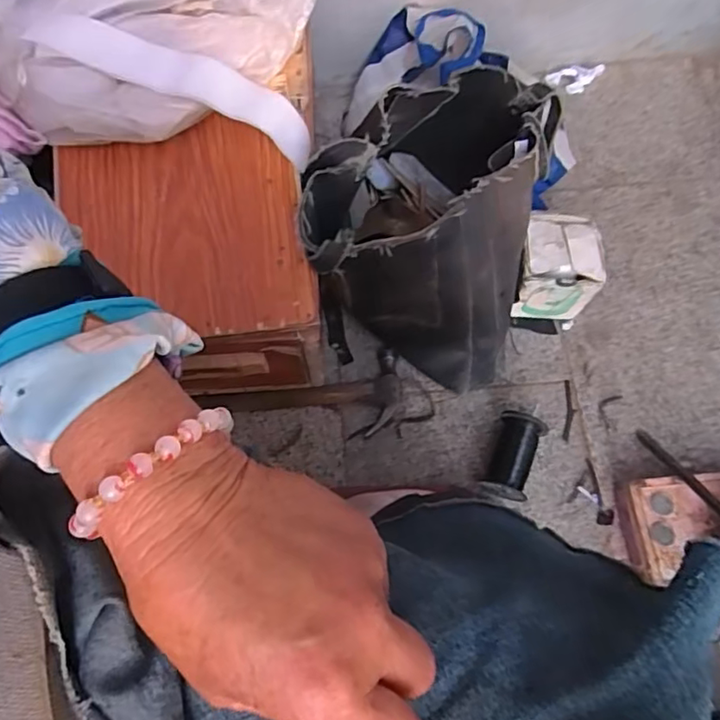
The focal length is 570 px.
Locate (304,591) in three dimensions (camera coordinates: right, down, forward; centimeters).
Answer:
(-1.8, 7.4, 18.1)

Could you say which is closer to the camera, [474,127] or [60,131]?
[60,131]

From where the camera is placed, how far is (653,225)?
78.6 cm

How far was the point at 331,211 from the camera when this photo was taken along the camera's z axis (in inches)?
24.97

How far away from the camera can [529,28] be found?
816mm

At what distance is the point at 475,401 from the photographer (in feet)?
2.35

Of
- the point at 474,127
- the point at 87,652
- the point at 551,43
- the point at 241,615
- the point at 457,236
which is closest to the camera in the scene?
the point at 241,615

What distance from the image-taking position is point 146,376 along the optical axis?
8.23 inches

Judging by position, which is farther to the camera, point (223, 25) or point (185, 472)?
point (223, 25)

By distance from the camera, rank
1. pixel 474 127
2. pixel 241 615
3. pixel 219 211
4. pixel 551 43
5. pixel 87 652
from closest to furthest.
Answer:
1. pixel 241 615
2. pixel 87 652
3. pixel 219 211
4. pixel 474 127
5. pixel 551 43

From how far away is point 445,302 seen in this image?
59.7 cm

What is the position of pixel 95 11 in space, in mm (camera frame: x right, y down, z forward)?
(-263, -346, 565)

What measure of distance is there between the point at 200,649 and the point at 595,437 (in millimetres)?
617

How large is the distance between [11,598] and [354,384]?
20.27 inches

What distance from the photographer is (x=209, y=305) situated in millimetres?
543

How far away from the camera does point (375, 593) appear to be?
18.9 cm

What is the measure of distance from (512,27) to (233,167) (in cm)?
50.3

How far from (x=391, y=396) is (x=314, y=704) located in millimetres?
533

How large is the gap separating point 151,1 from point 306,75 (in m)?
0.18

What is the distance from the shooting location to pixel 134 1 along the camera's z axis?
570mm

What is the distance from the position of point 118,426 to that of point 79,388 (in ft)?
0.06

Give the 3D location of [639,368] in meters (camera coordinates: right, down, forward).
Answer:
(0.353, 0.010, 0.720)

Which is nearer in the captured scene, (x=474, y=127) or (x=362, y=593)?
(x=362, y=593)
